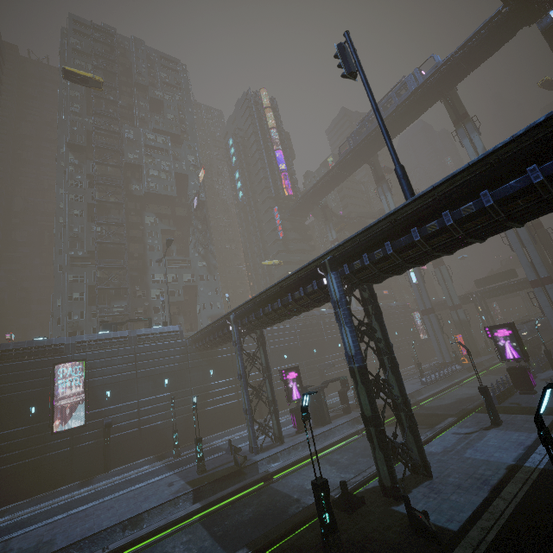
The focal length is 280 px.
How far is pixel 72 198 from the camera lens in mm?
48188

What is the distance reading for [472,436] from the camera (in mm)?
17688

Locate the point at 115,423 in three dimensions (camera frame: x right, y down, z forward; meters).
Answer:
(-17.09, 15.63, 29.33)

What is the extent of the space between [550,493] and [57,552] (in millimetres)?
23519

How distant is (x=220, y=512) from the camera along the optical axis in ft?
56.3

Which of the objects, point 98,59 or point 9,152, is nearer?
point 98,59

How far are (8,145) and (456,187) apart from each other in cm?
10700

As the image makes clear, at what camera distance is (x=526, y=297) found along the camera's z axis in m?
73.5

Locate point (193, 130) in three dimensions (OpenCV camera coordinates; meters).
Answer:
(-20.64, -36.25, 68.44)

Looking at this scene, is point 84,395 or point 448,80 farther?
point 448,80

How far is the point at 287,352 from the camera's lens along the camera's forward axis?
43938 millimetres

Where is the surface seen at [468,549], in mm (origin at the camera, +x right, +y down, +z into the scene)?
(6328, 9002, 9102)

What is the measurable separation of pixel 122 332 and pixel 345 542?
31207 mm

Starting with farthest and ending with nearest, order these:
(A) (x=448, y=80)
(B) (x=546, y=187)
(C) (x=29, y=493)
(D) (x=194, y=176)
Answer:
(D) (x=194, y=176) > (A) (x=448, y=80) > (C) (x=29, y=493) > (B) (x=546, y=187)

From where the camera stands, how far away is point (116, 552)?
47.7 feet

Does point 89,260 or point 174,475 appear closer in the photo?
point 174,475

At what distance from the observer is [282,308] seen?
19.8 m

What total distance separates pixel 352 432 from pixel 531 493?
1507cm

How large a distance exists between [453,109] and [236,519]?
57356 millimetres

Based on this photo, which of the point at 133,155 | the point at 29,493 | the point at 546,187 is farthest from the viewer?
the point at 133,155

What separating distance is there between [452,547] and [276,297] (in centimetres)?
1452

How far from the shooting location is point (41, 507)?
2142cm

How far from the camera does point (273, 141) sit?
79250mm
